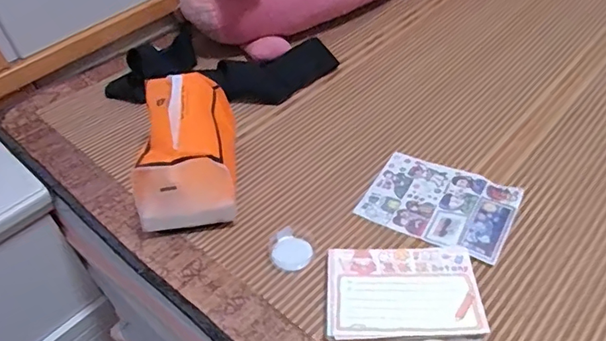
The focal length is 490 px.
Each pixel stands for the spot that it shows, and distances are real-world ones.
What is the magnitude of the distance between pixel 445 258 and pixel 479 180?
11.9cm

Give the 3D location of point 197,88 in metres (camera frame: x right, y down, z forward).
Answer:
(-0.104, -0.081, 0.485)

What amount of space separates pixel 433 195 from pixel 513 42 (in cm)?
33.1

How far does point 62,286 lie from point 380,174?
42.8 centimetres

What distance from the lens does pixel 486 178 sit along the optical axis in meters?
0.501

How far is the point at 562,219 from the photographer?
457mm

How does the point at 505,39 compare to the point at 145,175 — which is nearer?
the point at 145,175

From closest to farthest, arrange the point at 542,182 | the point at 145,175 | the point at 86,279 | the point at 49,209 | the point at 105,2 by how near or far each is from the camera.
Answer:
the point at 145,175
the point at 542,182
the point at 49,209
the point at 86,279
the point at 105,2

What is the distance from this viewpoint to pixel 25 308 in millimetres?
597

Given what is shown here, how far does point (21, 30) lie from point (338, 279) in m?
0.964

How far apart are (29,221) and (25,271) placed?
0.074m

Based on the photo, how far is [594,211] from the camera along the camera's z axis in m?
0.463

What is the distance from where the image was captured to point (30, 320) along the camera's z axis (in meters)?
0.608

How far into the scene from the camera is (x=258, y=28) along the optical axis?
70.6 cm

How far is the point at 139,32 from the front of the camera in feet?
2.593

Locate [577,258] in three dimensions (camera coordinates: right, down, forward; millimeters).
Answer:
(239, 77, 426)

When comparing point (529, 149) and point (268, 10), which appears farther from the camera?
point (268, 10)

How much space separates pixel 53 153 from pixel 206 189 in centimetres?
25.5

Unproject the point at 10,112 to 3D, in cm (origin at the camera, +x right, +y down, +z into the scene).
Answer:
(-39.0, -7.8, 65.6)

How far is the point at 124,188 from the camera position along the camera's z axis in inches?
20.81

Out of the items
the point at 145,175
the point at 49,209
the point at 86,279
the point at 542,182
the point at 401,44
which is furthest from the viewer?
the point at 401,44

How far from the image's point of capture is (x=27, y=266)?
0.577 m

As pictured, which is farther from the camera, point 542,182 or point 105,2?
point 105,2
